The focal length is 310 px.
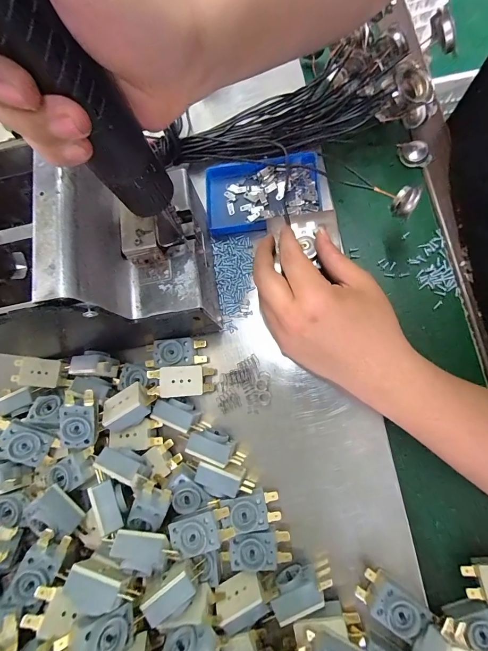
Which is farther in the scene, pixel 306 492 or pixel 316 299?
pixel 306 492

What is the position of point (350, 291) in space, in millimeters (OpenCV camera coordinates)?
(78, -25, 226)

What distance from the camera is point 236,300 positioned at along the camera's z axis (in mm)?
304

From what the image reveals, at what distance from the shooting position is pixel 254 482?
0.890 ft

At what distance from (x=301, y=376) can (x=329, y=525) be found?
0.403 ft

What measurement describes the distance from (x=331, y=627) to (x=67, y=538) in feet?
0.673

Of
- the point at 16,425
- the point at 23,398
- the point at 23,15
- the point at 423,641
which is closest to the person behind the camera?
the point at 23,15

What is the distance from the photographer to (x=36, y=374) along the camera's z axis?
29.8 cm

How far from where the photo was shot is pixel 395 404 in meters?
0.229

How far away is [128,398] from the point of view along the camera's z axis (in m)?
0.263

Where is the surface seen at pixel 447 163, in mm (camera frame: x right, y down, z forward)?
(210, -168, 319)

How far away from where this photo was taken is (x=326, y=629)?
0.217 m

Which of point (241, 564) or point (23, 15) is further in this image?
point (241, 564)

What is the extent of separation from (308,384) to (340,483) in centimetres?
8.5

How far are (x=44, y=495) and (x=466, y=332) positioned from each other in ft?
1.272

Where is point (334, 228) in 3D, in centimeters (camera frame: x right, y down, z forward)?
(8.1, -8.7, 27.8)

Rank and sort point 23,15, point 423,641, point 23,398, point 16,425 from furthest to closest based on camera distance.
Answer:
point 23,398
point 16,425
point 423,641
point 23,15

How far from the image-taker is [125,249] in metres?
0.215

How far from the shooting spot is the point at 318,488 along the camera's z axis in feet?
0.862

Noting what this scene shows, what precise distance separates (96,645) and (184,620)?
0.057 m

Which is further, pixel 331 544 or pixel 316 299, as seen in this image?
pixel 331 544

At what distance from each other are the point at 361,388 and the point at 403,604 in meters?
0.152

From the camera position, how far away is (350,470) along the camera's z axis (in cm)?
26.3
